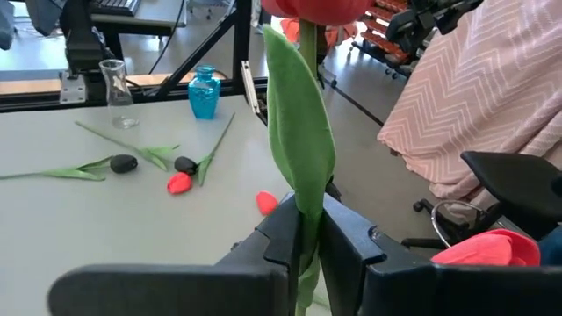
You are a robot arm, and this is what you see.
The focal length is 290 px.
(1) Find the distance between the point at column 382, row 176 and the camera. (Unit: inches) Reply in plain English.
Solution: In this image, the depth of the point at column 382, row 176 is roughly 77.3 in.
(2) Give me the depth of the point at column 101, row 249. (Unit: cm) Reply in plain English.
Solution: Relative to the camera, the point at column 101, row 249 sits at a depth of 41.3 cm.
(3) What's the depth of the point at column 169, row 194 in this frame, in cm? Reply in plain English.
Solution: The point at column 169, row 194 lies at roughly 51.4 cm from the camera.
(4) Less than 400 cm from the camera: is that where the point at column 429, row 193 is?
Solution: Yes
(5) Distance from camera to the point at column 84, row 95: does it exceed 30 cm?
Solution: Yes
